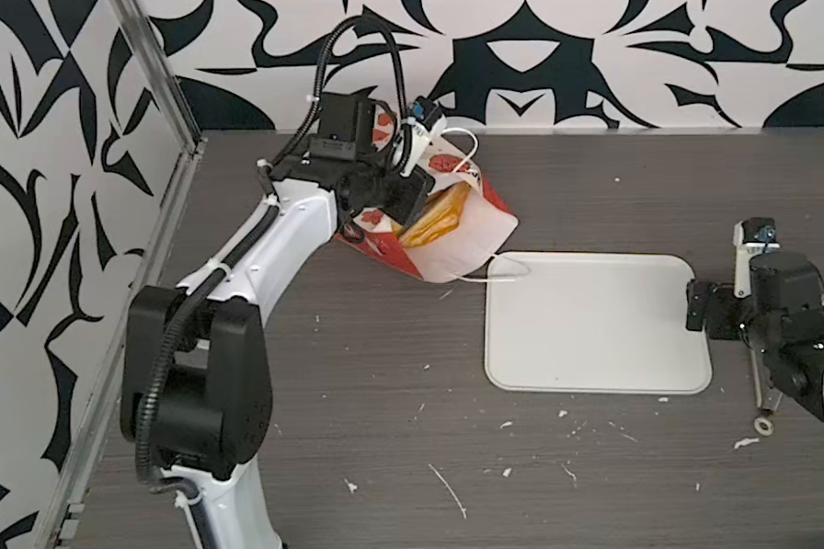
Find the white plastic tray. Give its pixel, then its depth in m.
(613, 325), 0.981 m
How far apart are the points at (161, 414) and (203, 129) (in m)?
0.873
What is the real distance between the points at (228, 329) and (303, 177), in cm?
22.3
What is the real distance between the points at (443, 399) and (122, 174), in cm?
61.2
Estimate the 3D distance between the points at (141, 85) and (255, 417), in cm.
82.0
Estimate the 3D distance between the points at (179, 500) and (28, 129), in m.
0.557
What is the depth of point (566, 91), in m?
1.218
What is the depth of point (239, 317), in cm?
49.4
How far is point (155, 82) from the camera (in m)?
1.160
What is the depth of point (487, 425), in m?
0.899
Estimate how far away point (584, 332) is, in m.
0.980
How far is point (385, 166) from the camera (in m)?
0.809
